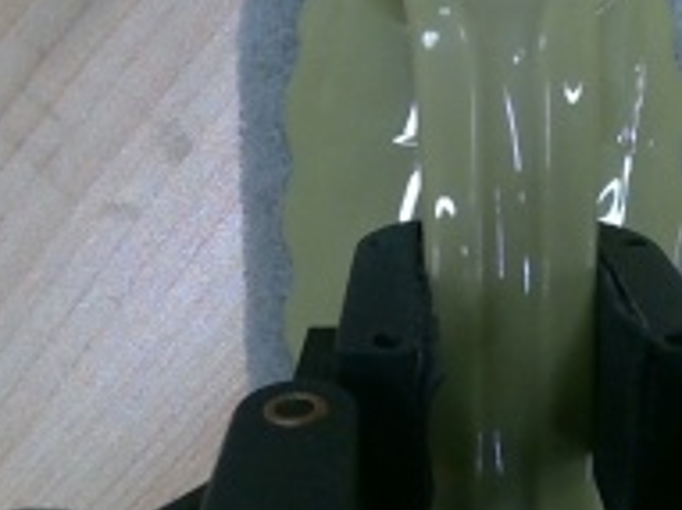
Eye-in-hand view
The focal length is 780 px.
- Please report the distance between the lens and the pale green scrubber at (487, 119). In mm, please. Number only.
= 88
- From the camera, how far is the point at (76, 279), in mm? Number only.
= 154
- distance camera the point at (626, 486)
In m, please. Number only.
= 0.078
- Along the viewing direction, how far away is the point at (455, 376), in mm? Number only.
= 89
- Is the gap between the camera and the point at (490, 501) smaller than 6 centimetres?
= no
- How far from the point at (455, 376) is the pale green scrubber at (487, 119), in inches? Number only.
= 1.2
